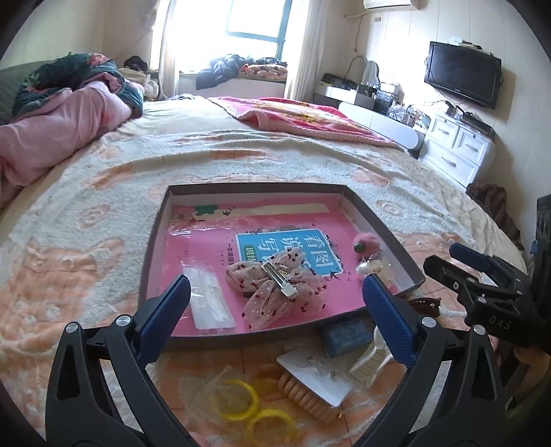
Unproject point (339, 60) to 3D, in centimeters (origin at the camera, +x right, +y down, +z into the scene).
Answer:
(93.7, -229.2, 232.3)

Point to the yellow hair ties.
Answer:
(253, 411)

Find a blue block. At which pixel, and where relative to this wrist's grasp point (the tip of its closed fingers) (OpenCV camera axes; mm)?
[348,334], offset (65, 67, 29)

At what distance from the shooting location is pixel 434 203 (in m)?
0.468

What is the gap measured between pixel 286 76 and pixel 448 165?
2272mm

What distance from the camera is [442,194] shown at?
0.547m

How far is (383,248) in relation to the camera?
280 millimetres

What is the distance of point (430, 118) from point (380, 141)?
3.250 feet

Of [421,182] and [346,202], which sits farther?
[421,182]

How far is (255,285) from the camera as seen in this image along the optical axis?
0.644 ft

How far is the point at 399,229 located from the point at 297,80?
8.810ft

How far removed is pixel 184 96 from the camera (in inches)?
72.32

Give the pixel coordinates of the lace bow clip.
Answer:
[276,287]

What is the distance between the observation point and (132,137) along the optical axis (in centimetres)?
55.3

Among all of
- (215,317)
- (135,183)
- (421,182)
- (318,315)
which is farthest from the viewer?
(421,182)

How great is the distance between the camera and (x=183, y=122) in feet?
2.388

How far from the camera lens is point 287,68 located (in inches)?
92.90

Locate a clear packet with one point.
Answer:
[210, 303]

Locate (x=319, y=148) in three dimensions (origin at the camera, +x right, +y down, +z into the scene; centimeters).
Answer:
(13.2, -20.9, 59.7)

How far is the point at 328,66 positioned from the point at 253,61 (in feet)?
3.482

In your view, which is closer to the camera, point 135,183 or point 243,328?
point 243,328
